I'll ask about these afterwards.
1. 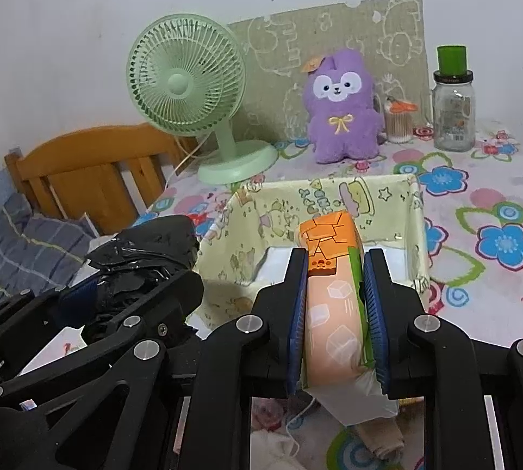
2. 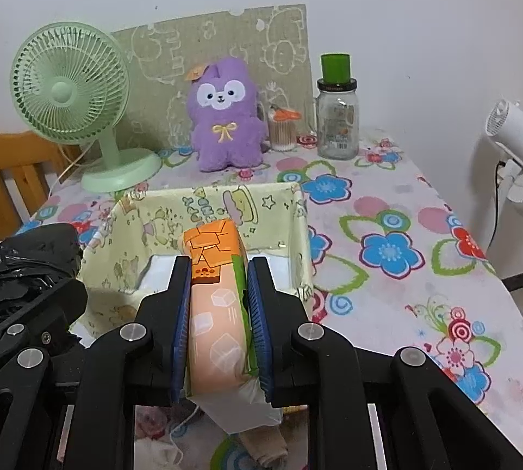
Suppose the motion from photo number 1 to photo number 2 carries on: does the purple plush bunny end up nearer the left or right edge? left
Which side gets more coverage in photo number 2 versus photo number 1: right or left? right
